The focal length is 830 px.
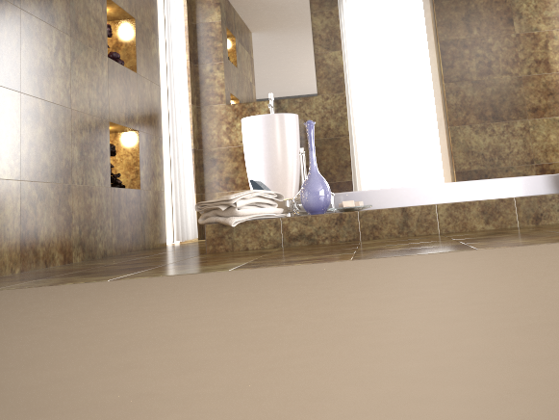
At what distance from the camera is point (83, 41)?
13.9 feet

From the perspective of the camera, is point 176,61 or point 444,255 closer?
point 444,255

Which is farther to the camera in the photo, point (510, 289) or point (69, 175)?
point (69, 175)

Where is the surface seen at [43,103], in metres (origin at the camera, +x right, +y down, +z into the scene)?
(-1.04, -0.47, 3.72)

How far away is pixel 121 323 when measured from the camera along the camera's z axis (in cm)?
131

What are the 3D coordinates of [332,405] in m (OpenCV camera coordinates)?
(0.04, 0.13, 0.64)

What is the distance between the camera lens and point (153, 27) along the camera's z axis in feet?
18.6

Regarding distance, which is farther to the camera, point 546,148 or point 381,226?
point 546,148

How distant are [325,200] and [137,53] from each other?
6.91 feet

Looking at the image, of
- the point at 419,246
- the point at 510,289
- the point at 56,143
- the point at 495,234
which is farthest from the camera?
the point at 56,143

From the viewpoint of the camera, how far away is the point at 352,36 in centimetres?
681

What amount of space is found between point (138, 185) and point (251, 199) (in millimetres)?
1681

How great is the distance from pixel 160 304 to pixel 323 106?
546cm

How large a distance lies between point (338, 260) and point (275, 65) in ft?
15.6

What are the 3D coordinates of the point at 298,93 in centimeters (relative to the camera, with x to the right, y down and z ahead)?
(16, -94, 690)

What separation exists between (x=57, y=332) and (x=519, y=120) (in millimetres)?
5951

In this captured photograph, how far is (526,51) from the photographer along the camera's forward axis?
22.0ft

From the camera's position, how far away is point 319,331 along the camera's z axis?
1018 mm

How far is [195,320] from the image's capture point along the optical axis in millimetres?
1257

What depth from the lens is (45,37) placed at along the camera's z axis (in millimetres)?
3746

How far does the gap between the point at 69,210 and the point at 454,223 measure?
176 cm

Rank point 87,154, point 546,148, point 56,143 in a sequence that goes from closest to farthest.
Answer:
point 56,143 < point 87,154 < point 546,148

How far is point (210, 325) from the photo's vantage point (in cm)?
118
